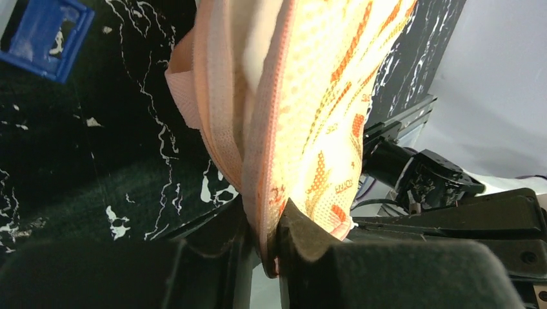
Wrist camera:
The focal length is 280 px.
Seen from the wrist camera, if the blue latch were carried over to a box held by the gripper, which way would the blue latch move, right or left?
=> right
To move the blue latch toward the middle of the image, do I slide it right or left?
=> right
